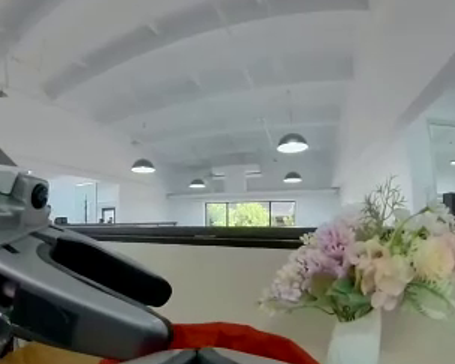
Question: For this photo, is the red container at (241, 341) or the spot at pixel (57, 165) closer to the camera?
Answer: the red container at (241, 341)

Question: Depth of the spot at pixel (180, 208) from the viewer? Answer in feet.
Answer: 19.8 feet

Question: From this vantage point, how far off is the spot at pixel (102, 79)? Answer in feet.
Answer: 12.2 feet

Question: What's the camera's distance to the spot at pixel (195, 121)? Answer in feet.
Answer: 16.9 feet

